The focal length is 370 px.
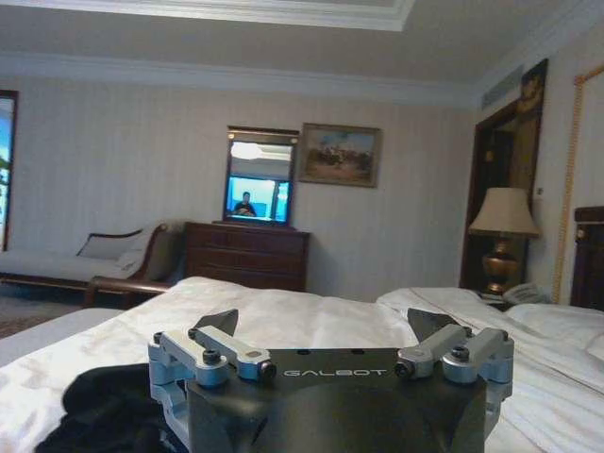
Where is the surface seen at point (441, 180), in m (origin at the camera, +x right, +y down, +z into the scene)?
(1.400, -0.511, 3.763)

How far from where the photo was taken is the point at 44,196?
3.941 m

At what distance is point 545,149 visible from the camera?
2.472 meters

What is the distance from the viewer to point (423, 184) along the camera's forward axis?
377.1 cm

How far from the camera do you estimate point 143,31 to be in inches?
124.77

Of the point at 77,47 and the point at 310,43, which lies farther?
the point at 77,47

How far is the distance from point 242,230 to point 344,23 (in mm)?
1883

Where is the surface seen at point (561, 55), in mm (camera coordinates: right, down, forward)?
(1685, -1149, 2408)

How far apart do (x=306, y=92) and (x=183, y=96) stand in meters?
1.277

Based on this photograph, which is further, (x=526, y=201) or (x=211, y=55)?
(x=211, y=55)

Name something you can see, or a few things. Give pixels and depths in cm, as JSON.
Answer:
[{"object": "black clothes", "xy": [105, 407], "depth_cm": 56.6}]

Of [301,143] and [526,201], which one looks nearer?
[526,201]

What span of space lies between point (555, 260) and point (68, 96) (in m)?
4.645

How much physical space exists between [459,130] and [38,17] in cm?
393.0

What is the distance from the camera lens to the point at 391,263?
3.798 m

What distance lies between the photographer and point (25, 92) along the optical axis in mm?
3932

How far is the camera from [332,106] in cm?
379.2

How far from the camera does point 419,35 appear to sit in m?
2.857
